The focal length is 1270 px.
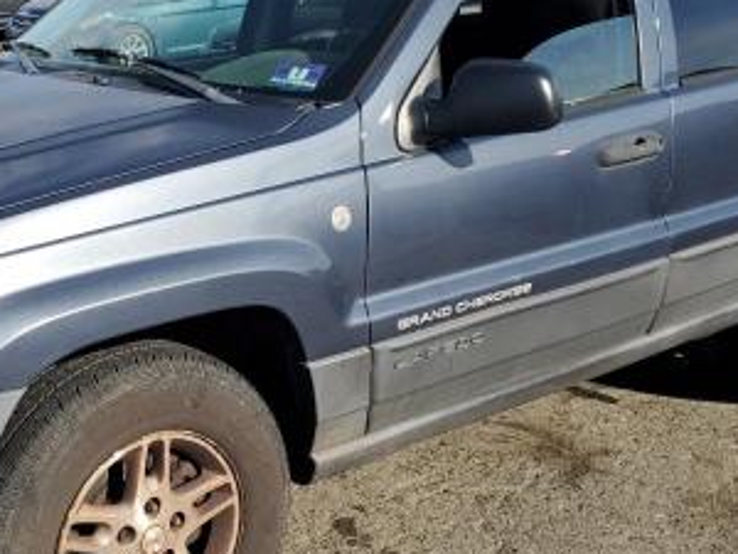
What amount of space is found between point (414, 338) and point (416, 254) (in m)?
0.22

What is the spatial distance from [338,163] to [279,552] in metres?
0.98

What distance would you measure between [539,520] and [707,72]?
4.97 ft

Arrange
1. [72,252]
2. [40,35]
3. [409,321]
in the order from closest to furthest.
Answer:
[72,252] < [409,321] < [40,35]

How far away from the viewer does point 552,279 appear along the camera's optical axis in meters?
3.67

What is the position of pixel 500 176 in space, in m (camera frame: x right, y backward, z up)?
(0.35, -3.47, 0.27)

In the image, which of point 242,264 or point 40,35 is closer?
point 242,264

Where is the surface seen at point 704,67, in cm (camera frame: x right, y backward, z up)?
(106, -416, 66)

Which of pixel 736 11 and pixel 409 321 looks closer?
pixel 409 321

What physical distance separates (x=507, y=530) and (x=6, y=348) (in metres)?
1.90

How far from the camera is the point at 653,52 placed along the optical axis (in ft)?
13.1

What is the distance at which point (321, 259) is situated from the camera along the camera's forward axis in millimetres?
3069

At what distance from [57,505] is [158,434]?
284 millimetres

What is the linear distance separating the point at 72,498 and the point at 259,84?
1248mm

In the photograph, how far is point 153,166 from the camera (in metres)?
2.84

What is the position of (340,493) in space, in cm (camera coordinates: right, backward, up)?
(-9, -412, -70)

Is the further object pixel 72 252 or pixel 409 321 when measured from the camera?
pixel 409 321

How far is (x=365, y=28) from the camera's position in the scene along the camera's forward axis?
11.1ft

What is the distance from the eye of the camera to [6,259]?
2.54m

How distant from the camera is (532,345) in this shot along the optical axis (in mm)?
3722

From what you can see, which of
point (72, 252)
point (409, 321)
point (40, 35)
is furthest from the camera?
point (40, 35)

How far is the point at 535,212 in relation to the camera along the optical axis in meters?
3.57

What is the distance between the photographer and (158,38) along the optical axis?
12.4 ft
